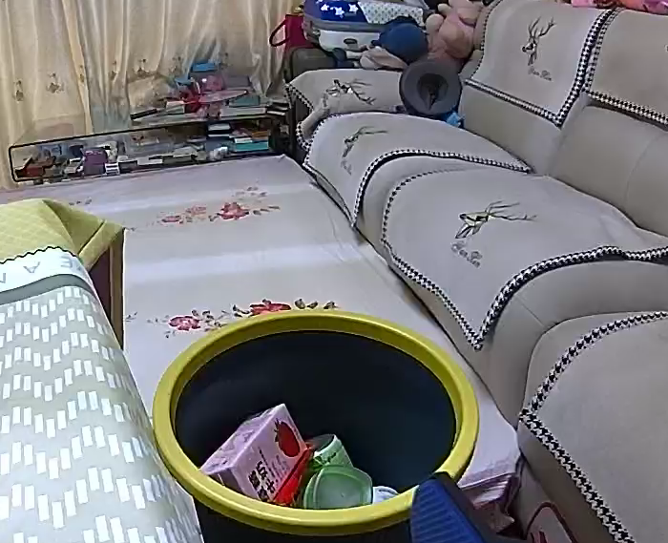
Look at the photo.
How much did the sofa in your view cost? Can't tell from the photo.
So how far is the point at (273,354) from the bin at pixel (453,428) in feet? 0.6
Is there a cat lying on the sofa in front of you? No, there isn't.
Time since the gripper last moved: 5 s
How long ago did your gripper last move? My gripper last moved 5 seconds ago.
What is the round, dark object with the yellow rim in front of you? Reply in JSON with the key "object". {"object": "trash bin"}
